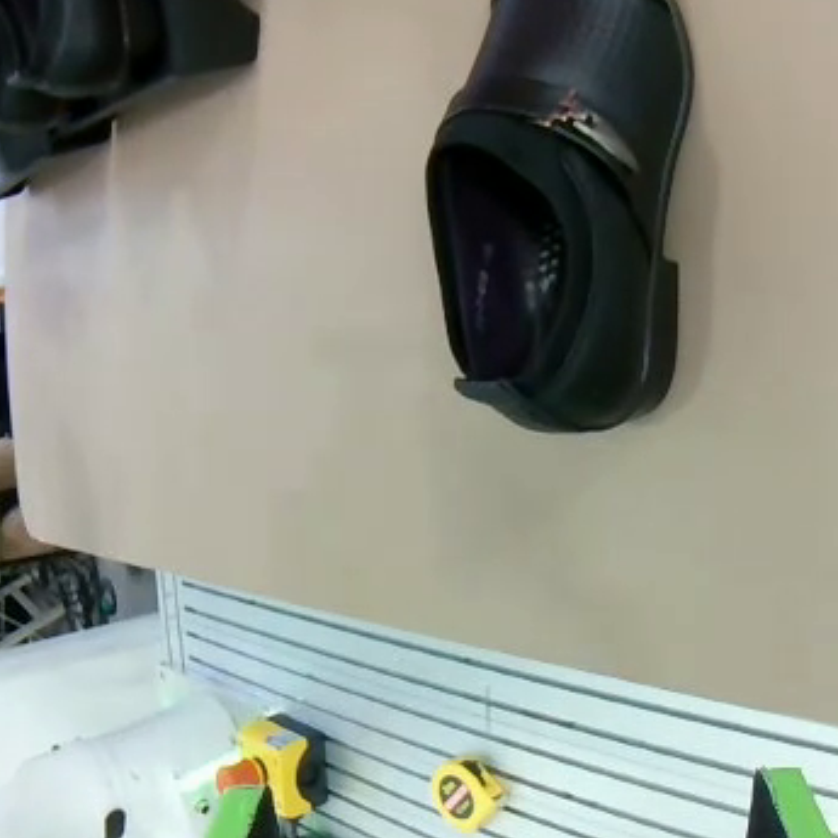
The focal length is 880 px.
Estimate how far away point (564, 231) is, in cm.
32.3
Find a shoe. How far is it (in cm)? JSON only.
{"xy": [562, 132], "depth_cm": 31.3}
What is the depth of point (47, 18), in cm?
45.9
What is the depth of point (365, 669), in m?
0.788
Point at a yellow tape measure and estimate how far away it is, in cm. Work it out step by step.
Position in the image: (465, 793)
Edges: (439, 767), (489, 817)
Size in the image = sqrt((489 - 439)^2 + (817 - 767)^2) = 71 px
Real size: about 5.9 cm
Distance = focal length * real size / size in the image = 880 * 5.9 / 71 = 73.1 cm
